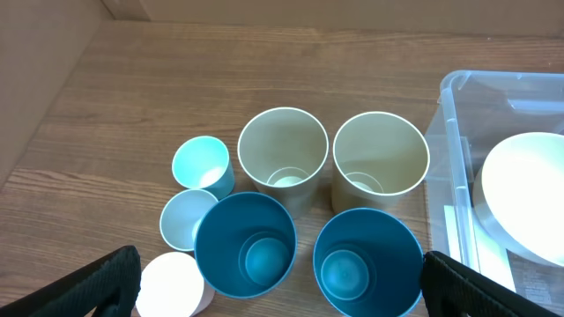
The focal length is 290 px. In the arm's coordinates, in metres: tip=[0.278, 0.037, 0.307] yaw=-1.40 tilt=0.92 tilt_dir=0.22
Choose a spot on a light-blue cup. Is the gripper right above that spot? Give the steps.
Light-blue cup: at (203, 168)
Where the gripper would land: (297, 290)
Offset right in the picture ≈ -0.137 m
Offset up in the picture ≈ 0.164 m
Picture right, in the arm's axes = (cos(yaw), sin(yaw)) = (cos(-1.40), sin(-1.40)) = (0.170, -0.985)
Picture up, in the arm's axes = (-sin(yaw), cos(yaw)) = (0.985, 0.170)
Move = offset right * picture right + offset up * picture up = -0.137 * (0.170, -0.985) + 0.164 * (0.985, 0.170) = (0.138, 0.163) m
Target = tip + move = (0.278, 0.037) + (0.138, 0.163) = (0.416, 0.200) m
Length of the move = sqrt(0.138^2 + 0.163^2) = 0.214 m
Lined up (within 0.02 m)? 0.214 >= 0.02, so no
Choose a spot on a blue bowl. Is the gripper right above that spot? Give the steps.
Blue bowl: at (245, 249)
Where the gripper would land: (297, 290)
Offset right in the picture ≈ -0.067 m
Offset up in the picture ≈ 0.048 m
Picture right, in the arm's axes = (cos(yaw), sin(yaw)) = (cos(-1.40), sin(-1.40)) = (0.170, -0.985)
Picture up, in the arm's axes = (-sin(yaw), cos(yaw)) = (0.985, 0.170)
Move = offset right * picture right + offset up * picture up = -0.067 * (0.170, -0.985) + 0.048 * (0.985, 0.170) = (0.036, 0.074) m
Target = tip + move = (0.278, 0.037) + (0.036, 0.074) = (0.314, 0.111) m
Length of the move = sqrt(0.036^2 + 0.074^2) = 0.082 m
Lined up (within 0.02 m)? 0.082 >= 0.02, so no
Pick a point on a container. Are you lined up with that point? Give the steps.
Container: at (498, 105)
Where the gripper would land: (297, 290)
Offset right in the picture ≈ 0.269 m
Offset up in the picture ≈ 0.220 m
Picture right, in the arm's axes = (cos(yaw), sin(yaw)) = (cos(-1.40), sin(-1.40)) = (0.170, -0.985)
Picture up, in the arm's axes = (-sin(yaw), cos(yaw)) = (0.985, 0.170)
Move = offset right * picture right + offset up * picture up = 0.269 * (0.170, -0.985) + 0.220 * (0.985, 0.170) = (0.262, -0.228) m
Target = tip + move = (0.278, 0.037) + (0.262, -0.228) = (0.540, -0.191) m
Length of the move = sqrt(0.262^2 + (-0.228)^2) = 0.347 m
Lined up (within 0.02 m)? 0.347 >= 0.02, so no
